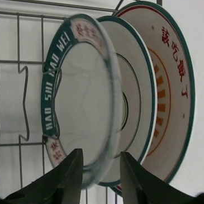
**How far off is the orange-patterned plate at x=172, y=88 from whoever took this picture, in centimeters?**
Roughly 17.5 centimetres.

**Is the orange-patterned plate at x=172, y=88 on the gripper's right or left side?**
Right.

